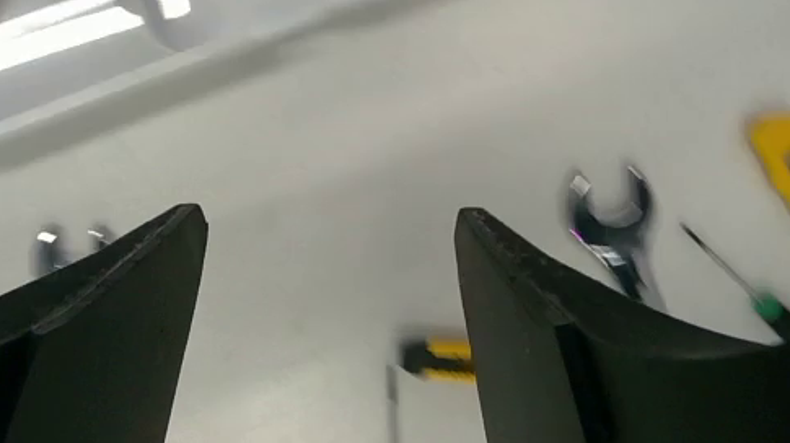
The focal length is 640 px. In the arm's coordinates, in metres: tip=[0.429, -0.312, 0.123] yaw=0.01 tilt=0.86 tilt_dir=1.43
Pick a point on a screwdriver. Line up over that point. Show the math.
Screwdriver: pixel (768, 307)
Going straight down, the gripper lands at: (298, 182)
Gap right in the picture ≈ 0.197 m
Gap up in the picture ≈ -0.056 m
Picture right, in the arm's axes = (cos(yaw), sin(yaw)) = (cos(0.01), sin(0.01)) = (1.000, 0.010)
Picture up, in the arm's axes = (-sin(yaw), cos(yaw)) = (-0.010, 1.000)
Move = gap right · picture right + gap up · picture up = 0.197 · (1.000, 0.010) + (-0.056) · (-0.010, 1.000) = (0.198, -0.054) m
Target = tip + move = (0.429, -0.312) + (0.198, -0.054) = (0.627, -0.366) m
Length of the move = √(0.198² + (-0.054)²) = 0.205 m
Lined up before moving (within 0.02 m)? 0.205 ≥ 0.02, so no
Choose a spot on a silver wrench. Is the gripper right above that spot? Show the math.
Silver wrench: pixel (614, 241)
Going straight down, the gripper lands at: (298, 182)
Gap right in the picture ≈ 0.128 m
Gap up in the picture ≈ -0.026 m
Picture right, in the arm's axes = (cos(yaw), sin(yaw)) = (cos(0.01), sin(0.01)) = (1.000, 0.010)
Picture up, in the arm's axes = (-sin(yaw), cos(yaw)) = (-0.010, 1.000)
Move = gap right · picture right + gap up · picture up = 0.128 · (1.000, 0.010) + (-0.026) · (-0.010, 1.000) = (0.128, -0.025) m
Target = tip + move = (0.429, -0.312) + (0.128, -0.025) = (0.557, -0.337) m
Length of the move = √(0.128² + (-0.025)²) = 0.130 m
Lined up (within 0.02 m)? 0.130 ≥ 0.02, so no
